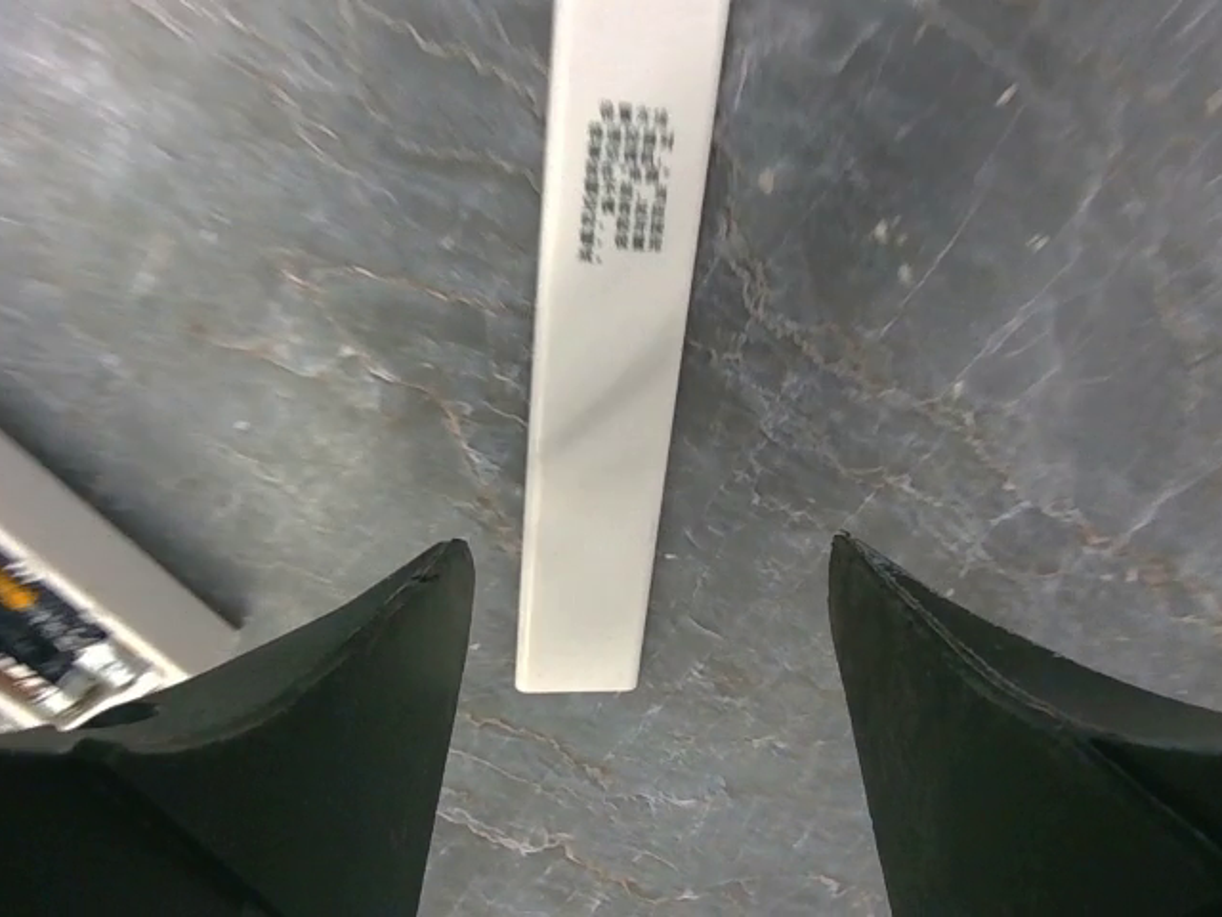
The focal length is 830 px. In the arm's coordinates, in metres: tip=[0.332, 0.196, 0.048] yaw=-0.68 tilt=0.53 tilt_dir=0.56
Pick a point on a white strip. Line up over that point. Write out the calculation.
White strip: pixel (634, 46)
Where the gripper would land: (624, 489)
Gap right in the picture: about 0.003 m
Gap up in the picture: about 0.084 m
Picture right, in the arm's axes = (cos(yaw), sin(yaw)) = (cos(-0.68), sin(-0.68)) = (0.778, -0.629)
Picture up, in the arm's axes = (-sin(yaw), cos(yaw)) = (0.629, 0.778)
Move = gap right * picture right + gap up * picture up = 0.003 * (0.778, -0.629) + 0.084 * (0.629, 0.778) = (0.055, 0.063) m
Goal = tip + move = (0.332, 0.196) + (0.055, 0.063) = (0.387, 0.259) m
Length of the move = sqrt(0.055^2 + 0.063^2) = 0.084 m
Lined up before moving (within 0.02 m)? 0.084 >= 0.02, so no
